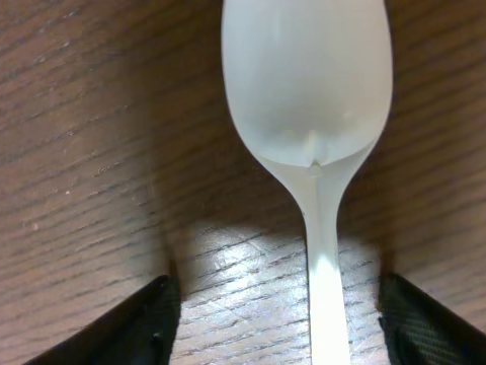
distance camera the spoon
about 6.9 cm
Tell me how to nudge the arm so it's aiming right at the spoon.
right: 0.7 cm; up: 6.8 cm
